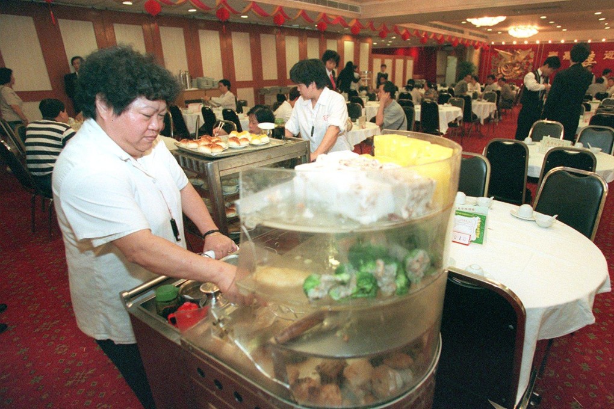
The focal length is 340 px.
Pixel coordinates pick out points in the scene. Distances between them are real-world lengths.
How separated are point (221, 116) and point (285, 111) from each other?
8.40ft

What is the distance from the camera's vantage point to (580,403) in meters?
1.76

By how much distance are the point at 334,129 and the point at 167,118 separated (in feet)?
13.0

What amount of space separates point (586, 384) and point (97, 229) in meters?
2.53

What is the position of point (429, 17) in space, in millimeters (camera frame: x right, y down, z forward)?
(3518, -5367, 9672)

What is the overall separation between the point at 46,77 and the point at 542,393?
908 centimetres

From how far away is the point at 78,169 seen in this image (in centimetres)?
104

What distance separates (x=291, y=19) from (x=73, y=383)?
7.99 metres

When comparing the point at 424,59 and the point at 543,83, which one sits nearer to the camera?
the point at 543,83

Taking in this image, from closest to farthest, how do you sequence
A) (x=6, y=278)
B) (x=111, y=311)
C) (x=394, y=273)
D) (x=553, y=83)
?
(x=394, y=273)
(x=111, y=311)
(x=6, y=278)
(x=553, y=83)

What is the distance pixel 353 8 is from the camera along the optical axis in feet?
32.2

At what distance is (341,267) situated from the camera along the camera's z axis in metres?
0.79

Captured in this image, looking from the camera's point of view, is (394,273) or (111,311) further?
(111,311)

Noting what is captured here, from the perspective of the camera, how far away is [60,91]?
279 inches

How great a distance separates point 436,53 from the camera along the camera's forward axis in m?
19.9

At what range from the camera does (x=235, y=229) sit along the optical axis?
2.56 metres

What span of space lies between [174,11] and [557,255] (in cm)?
925

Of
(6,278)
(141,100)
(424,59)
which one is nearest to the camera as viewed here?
(141,100)

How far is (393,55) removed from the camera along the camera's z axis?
17.6 m

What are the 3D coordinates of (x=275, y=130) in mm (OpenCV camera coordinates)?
(-261, -609, 2783)

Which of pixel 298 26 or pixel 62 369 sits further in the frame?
pixel 298 26

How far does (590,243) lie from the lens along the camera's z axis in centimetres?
169

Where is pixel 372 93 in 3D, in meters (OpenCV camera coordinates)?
(2.07, -3.49, 10.57)
